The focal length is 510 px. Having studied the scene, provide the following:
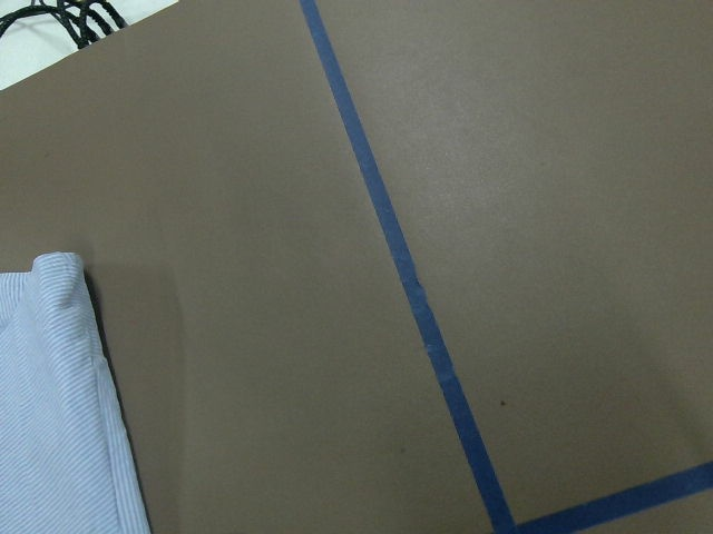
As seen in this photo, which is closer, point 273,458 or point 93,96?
point 273,458

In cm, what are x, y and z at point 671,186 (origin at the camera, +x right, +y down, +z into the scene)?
(16.2, -4.1, 26.5)

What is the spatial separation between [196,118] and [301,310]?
0.159 metres

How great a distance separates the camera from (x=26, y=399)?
1.024 ft

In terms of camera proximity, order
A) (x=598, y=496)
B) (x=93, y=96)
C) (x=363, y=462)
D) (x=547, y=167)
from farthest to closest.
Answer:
(x=93, y=96) > (x=547, y=167) > (x=363, y=462) > (x=598, y=496)

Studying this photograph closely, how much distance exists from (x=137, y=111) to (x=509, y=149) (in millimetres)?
258

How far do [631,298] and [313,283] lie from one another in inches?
6.55

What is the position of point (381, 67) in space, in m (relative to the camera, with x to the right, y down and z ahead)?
(0.015, -0.126, 0.328)

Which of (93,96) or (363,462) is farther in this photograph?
(93,96)

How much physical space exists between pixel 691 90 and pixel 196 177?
0.966 ft

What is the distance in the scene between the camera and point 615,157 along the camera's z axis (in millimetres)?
276

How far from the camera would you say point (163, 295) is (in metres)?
0.318

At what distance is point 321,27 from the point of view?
348mm

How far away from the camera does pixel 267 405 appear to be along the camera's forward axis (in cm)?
28.3

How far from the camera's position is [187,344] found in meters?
0.305

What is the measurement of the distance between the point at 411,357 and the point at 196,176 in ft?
0.604

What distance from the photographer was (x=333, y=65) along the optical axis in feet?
1.104

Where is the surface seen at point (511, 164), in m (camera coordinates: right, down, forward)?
(0.086, -0.057, 0.289)

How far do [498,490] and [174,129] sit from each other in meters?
0.299

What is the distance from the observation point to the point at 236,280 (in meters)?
0.309

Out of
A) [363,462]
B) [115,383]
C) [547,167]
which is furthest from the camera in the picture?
[115,383]

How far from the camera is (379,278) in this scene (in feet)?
0.947

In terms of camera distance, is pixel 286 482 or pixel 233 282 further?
pixel 233 282
